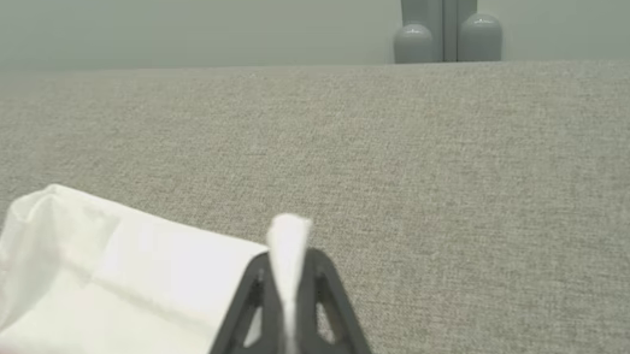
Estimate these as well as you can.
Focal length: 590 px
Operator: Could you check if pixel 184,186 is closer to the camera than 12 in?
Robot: Yep
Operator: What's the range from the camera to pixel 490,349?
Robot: 6.2 in
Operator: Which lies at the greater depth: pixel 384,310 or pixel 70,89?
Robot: Pixel 70,89
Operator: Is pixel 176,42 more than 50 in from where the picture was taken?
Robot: Nope
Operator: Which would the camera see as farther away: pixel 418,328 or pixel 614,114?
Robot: Pixel 614,114
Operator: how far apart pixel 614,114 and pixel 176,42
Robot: 17.7 in
